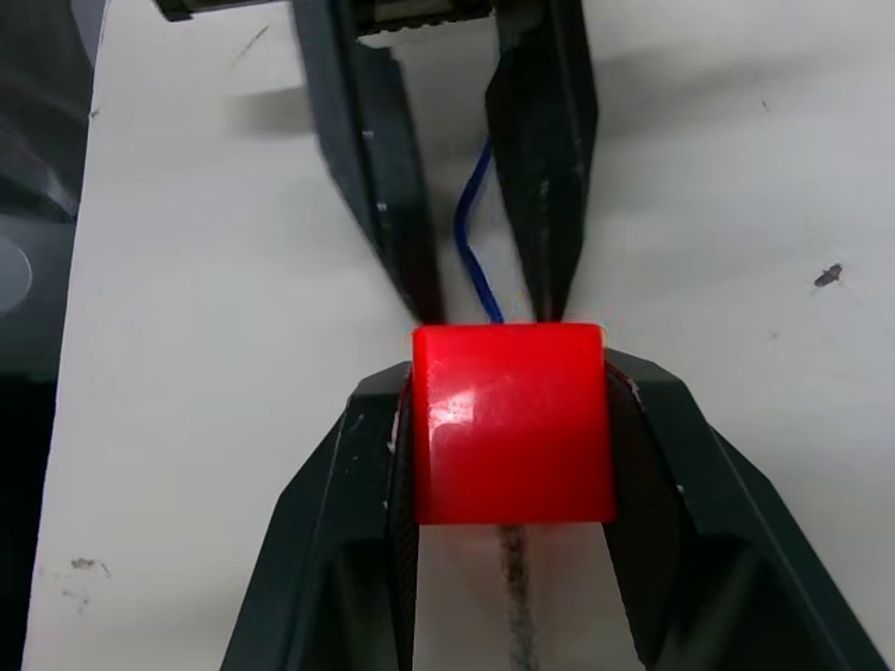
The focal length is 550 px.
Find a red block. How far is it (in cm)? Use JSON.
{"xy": [511, 415], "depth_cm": 8.0}
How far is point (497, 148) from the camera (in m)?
0.110
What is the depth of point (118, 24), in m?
0.156
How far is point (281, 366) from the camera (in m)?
0.113
